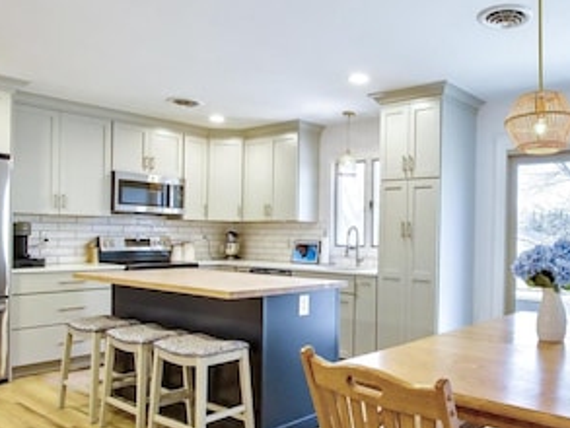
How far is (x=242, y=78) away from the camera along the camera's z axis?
175 inches

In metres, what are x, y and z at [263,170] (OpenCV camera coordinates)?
(-0.17, -0.48, 6.27)

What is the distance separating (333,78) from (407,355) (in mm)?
2753

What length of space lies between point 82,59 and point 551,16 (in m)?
3.18

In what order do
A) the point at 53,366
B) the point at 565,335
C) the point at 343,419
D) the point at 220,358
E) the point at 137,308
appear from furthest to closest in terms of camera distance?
the point at 53,366 > the point at 137,308 > the point at 220,358 > the point at 565,335 > the point at 343,419

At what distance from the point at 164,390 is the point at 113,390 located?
805 millimetres

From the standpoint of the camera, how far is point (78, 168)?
5.65 meters

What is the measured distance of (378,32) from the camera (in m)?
3.22

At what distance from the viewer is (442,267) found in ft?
13.6

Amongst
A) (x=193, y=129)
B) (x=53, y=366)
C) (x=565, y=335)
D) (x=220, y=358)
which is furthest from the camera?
(x=193, y=129)

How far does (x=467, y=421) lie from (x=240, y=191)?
5.16m

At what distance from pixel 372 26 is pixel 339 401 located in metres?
2.45

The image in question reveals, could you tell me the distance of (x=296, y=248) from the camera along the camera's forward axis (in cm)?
619

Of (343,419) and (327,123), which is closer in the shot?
(343,419)

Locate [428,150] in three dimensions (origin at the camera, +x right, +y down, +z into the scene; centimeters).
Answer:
(119, -51, 423)

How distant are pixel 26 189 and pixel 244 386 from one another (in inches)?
129

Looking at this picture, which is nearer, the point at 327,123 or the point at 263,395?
the point at 263,395

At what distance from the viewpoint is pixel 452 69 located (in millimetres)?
3756

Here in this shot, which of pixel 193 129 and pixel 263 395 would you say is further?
pixel 193 129

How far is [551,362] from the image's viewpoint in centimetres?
179

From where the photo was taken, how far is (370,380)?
115 centimetres

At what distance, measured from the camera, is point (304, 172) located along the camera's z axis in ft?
19.5

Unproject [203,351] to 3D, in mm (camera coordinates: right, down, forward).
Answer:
(-393, 727, 2943)
